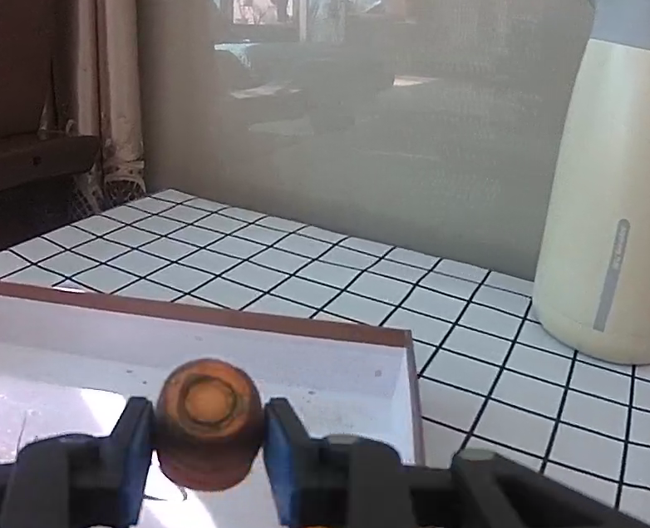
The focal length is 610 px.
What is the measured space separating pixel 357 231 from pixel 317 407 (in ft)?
1.035

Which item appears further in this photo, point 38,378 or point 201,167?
point 201,167

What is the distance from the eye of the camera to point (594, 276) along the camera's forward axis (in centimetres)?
40.4

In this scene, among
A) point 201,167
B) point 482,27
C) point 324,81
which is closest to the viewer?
point 482,27

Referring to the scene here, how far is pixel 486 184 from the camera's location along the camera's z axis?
0.563m

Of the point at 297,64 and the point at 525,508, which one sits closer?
the point at 525,508

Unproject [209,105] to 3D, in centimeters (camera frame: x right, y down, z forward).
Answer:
(-12.9, -18.2, 68.5)

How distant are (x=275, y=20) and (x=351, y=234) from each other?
23.8 cm

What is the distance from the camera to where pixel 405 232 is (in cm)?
61.7

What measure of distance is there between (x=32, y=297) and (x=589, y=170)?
37.8cm

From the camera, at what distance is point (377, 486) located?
83 mm

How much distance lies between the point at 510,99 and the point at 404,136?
11.2cm

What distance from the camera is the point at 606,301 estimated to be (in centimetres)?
40.2

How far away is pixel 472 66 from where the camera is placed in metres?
0.536

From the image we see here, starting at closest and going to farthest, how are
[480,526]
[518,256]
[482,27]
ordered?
[480,526] < [482,27] < [518,256]

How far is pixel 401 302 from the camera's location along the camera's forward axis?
0.486m

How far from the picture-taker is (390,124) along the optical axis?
1.942 ft

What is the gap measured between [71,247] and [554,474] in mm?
441

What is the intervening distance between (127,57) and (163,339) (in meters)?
0.451

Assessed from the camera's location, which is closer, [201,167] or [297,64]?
[297,64]

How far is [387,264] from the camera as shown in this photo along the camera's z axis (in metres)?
0.552

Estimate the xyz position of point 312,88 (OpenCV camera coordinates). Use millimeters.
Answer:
(-10, -179, 619)

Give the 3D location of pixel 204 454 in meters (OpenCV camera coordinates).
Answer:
(-0.025, 0.041, 0.126)
